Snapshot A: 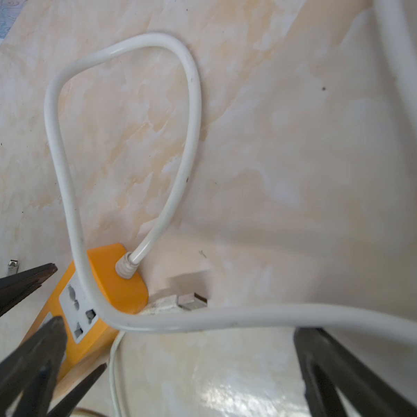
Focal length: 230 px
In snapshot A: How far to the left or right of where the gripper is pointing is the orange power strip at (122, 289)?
Left by 36 mm

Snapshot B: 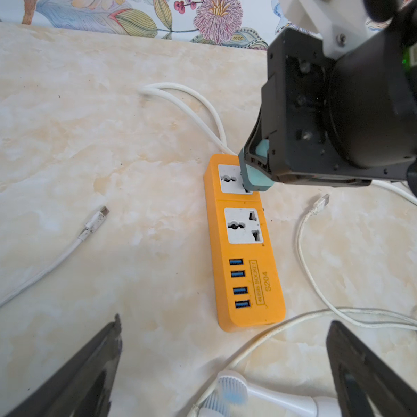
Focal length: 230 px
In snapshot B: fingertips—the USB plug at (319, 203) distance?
233 mm

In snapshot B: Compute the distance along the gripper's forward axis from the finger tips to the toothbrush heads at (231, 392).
32 mm

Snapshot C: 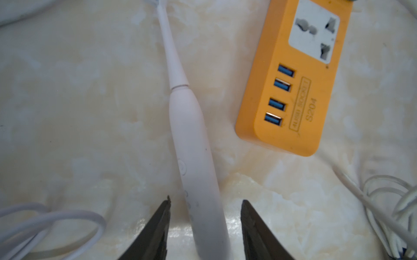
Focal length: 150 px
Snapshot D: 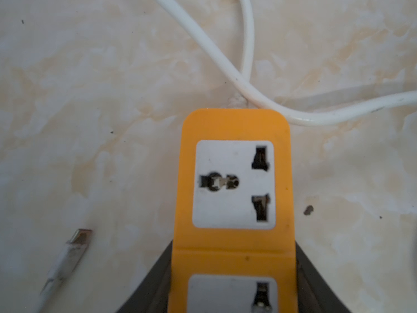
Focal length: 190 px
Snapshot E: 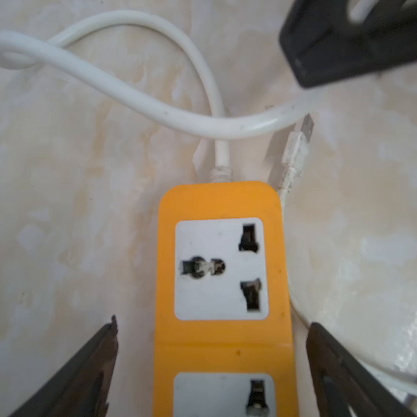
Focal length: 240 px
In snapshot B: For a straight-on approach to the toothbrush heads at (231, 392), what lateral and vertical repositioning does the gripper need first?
Right by 4 mm; down by 105 mm

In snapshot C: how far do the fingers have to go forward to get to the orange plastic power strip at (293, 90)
29 mm

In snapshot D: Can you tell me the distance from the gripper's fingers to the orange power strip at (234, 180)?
43 mm

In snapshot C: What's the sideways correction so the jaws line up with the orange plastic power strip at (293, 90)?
Right by 54 mm

